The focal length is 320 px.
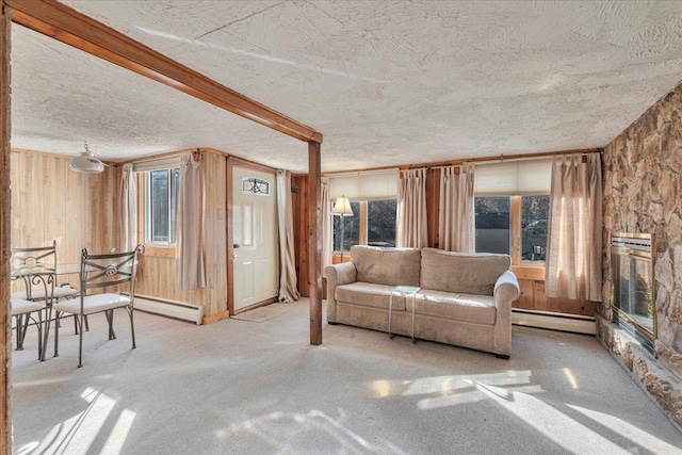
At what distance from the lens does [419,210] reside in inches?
180

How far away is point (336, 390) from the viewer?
95.8 inches

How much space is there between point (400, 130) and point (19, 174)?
4747 mm

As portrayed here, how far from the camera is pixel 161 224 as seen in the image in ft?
15.2

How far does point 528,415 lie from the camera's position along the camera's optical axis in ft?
7.01

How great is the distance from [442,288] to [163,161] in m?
4.07

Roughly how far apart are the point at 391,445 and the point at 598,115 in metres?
2.92

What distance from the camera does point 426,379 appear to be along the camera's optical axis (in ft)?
8.59

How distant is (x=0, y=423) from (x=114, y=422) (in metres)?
0.91

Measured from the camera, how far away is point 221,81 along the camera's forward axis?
209 cm

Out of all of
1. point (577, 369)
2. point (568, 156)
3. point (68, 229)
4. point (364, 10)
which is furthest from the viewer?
point (68, 229)

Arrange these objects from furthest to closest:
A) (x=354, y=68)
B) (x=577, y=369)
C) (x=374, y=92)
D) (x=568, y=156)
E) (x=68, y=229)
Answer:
(x=68, y=229), (x=568, y=156), (x=577, y=369), (x=374, y=92), (x=354, y=68)

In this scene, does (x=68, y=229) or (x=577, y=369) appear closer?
(x=577, y=369)

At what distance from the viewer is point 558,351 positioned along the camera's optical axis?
3.22m

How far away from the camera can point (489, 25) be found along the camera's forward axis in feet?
4.82

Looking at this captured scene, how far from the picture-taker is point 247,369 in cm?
276

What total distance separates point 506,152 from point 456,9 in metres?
3.04

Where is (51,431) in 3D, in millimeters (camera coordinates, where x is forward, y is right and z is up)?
(1940, -1750, -1231)

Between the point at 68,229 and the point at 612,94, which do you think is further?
the point at 68,229

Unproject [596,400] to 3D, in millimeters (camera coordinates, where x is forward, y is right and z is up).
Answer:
(2314, 1842, -1246)

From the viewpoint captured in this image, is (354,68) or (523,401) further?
(523,401)

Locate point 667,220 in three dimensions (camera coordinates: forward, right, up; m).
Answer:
(2.28, 2.32, 0.05)

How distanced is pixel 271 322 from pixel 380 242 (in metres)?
2.08
